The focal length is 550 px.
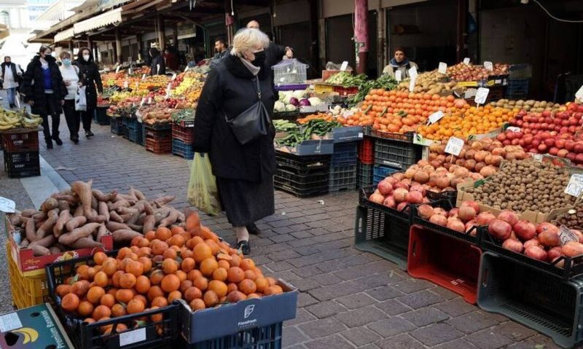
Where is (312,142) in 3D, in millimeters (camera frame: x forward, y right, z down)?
(6922, 269, -401)

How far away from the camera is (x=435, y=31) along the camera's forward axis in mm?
15906

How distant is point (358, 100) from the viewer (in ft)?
31.7

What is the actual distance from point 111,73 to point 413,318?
22866 millimetres

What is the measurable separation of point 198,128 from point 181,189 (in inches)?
120

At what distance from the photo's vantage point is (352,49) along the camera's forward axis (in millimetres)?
17047

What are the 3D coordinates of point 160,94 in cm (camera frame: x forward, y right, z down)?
(1402, -331, -203)

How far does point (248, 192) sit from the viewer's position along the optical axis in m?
5.11

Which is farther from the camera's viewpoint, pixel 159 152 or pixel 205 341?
pixel 159 152

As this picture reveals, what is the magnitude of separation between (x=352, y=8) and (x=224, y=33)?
7.65m

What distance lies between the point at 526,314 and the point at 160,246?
2590 mm

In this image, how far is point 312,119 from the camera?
8164 millimetres

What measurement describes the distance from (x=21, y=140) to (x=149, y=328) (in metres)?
7.22

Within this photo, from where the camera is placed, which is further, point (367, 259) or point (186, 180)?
point (186, 180)

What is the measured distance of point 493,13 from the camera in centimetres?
1212

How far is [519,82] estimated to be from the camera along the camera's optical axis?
9922 millimetres

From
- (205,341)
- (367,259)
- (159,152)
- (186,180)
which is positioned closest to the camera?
(205,341)

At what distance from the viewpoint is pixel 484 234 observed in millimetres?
4043

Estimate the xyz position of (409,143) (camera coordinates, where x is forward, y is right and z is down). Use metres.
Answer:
(6.89, 1.47, -0.38)

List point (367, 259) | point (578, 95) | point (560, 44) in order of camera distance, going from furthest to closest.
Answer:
point (560, 44), point (578, 95), point (367, 259)

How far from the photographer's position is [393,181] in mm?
5273

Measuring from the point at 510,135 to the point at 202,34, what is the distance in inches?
739

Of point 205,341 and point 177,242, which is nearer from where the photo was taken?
point 205,341
